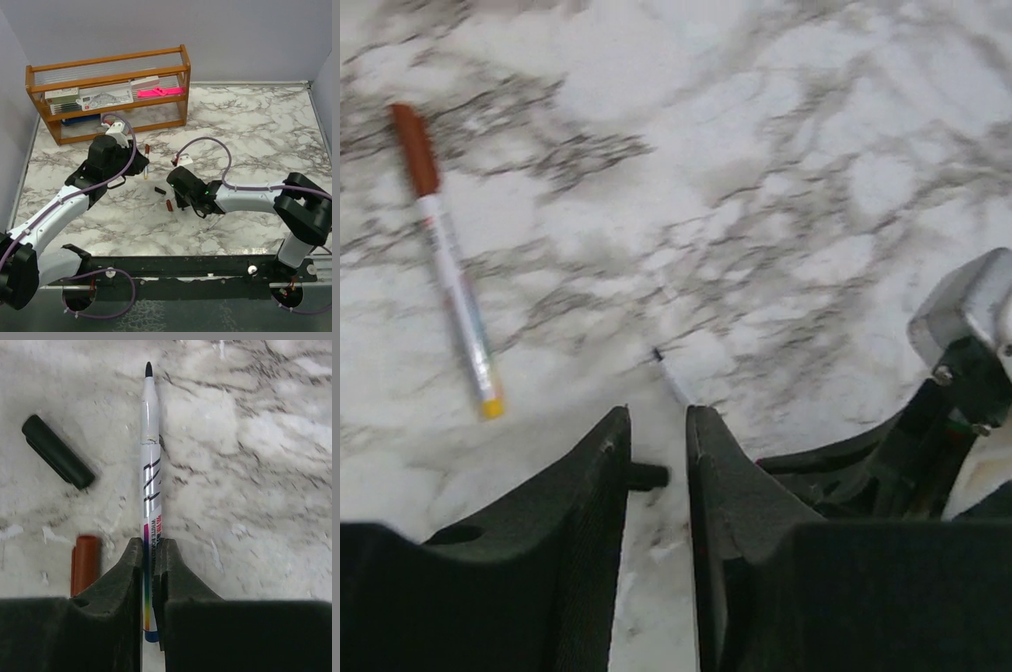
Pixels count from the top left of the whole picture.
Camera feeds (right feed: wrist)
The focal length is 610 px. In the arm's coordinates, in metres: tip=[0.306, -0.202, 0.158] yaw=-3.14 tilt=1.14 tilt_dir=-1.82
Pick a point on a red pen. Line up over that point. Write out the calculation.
Red pen: at (451, 266)
Going straight down, the gripper lands at: (513, 440)
Gap right in the image ≈ -0.033 m
Gap up in the image ≈ 0.073 m
Image right, in the arm's axes = (cos(yaw), sin(yaw)) = (cos(-3.14), sin(-3.14)) = (-1.000, -0.002)
Image up, in the arm's axes = (-sin(yaw), cos(yaw)) = (0.002, -1.000)
Move = gap right * image right + gap up * image up = -0.033 * (-1.000, -0.002) + 0.073 * (0.002, -1.000) = (0.033, -0.073) m
Target = tip + move = (0.306, -0.202) + (0.033, -0.073) = (0.339, -0.275) m
Length of the move = sqrt(0.033^2 + (-0.073)^2) = 0.080 m
Already lined up (within 0.02 m)? 0.080 >= 0.02, so no
